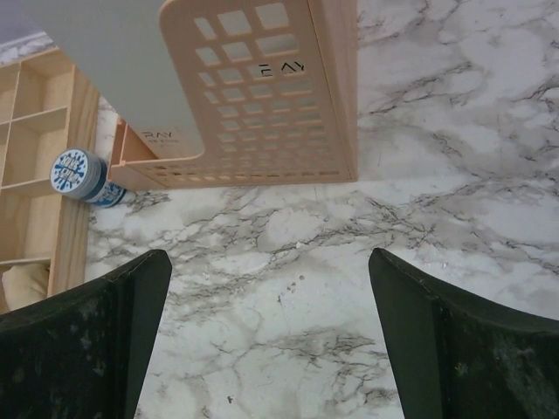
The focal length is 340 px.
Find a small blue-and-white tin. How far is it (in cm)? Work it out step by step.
Position in the image: (79, 172)
Endpoints: (80, 199), (98, 157)
Size in pixels = √((98 − 80)² + (199 − 157)²) = 46 px
True size ≈ 5.8 cm
Distance = focal length × true size / size in pixels = 340 × 5.8 / 46 = 42.9 cm
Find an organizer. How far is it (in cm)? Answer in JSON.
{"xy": [49, 100], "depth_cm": 57.1}
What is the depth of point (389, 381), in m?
0.340
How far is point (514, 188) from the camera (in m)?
0.352
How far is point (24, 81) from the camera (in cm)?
54.7
